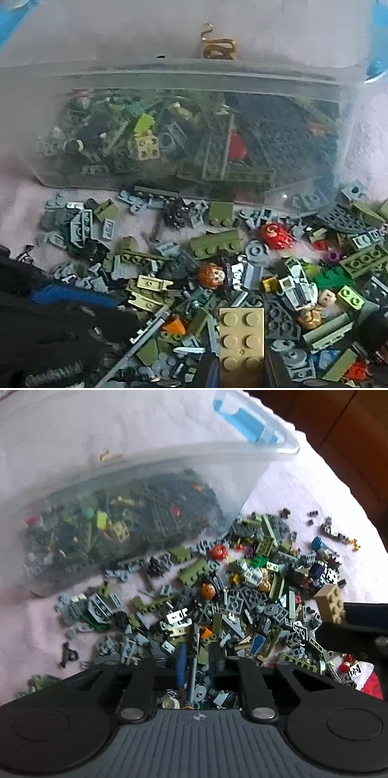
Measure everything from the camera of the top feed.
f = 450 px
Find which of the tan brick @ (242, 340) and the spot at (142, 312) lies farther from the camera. The spot at (142, 312)
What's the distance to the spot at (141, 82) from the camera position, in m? 0.214 m
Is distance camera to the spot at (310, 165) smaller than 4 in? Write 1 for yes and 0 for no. 0
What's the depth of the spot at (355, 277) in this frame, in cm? 26.7 cm
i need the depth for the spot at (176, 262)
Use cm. 29.0 cm
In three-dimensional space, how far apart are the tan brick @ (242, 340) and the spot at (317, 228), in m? 0.171 m
